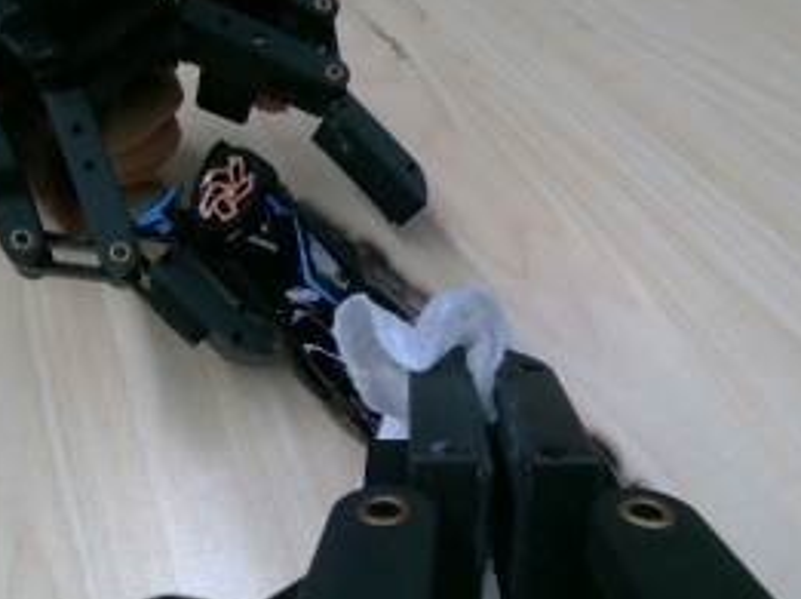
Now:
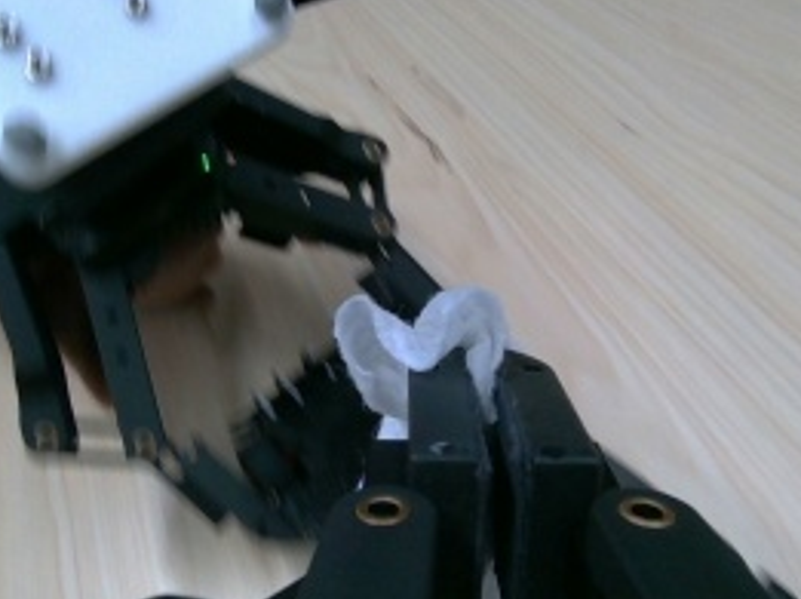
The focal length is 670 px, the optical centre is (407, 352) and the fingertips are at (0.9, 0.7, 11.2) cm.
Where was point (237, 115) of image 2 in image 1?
out of view
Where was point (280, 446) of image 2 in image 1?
[257, 275]
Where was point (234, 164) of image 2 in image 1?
out of view
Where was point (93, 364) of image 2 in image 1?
[63, 192]
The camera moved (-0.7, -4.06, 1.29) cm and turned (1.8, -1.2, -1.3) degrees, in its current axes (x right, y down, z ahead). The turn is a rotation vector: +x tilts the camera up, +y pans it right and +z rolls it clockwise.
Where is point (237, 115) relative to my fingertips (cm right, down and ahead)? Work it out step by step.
Match in image 1: out of view, so can't triangulate
Depth ≈ 18.5 cm
Right of the camera = (x − centre x) × depth / focal length = (237 − 407) × 18.5 / 670 = -4.7 cm
Down from the camera = (y − centre y) × depth / focal length = (115 − 352) × 18.5 / 670 = -6.5 cm
From the fingertips = (right, down, depth) − fingertips = (-4.7, -6.5, 18.5) − (0.9, 0.7, 11.2) = (-5.6, -7.2, 7.3) cm
Between the fingers? no
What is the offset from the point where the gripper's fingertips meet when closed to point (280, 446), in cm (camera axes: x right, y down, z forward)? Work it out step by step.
Match in image 1: (257, 275)
Lens distortion: small
With the camera's turn undone = (257, 275) rotated by (-1.8, 1.2, 1.3) degrees = (274, 293)
Disparity in y = 293 − 446 = -153 px
Pixels from centre = 293 − 352 = -59 px
Depth = (focal length × move down − pixels from centre × move ahead) / disparity = (670 × (-4.06) − (-59) × 1.29) / (-153) = (-2720.2 − (-76.11)) / (-153) = -2644.09 / (-153) = 17.3 cm
Right of the camera = (x − centre x) × depth / focal length = (280 − 407) × 17.3 / 670 = -3.3 cm
Down from the camera = (y − centre y) × depth / focal length = (446 − 352) × 17.3 / 670 = 2.4 cm
From the fingertips = (right, down, depth) − fingertips = (-3.3, 2.4, 17.3) − (0.9, 0.7, 11.2) = (-4.2, 1.7, 6.1) cm
Between the fingers? no
